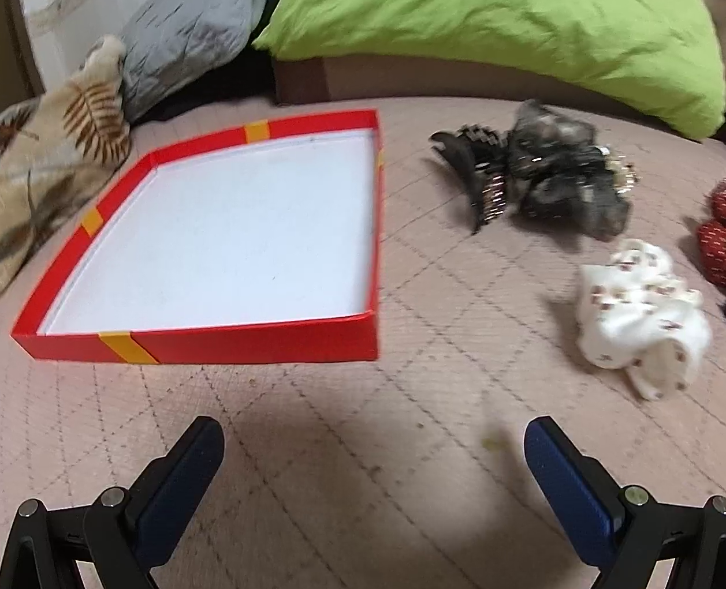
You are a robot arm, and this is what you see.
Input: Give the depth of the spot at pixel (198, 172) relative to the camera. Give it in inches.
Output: 12.7 in.
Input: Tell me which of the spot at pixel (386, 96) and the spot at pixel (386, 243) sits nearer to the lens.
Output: The spot at pixel (386, 243).
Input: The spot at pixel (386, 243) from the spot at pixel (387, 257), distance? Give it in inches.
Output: 0.5 in.
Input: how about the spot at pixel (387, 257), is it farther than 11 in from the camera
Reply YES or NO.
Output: NO.
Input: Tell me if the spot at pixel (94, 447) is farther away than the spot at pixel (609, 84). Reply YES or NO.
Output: NO.
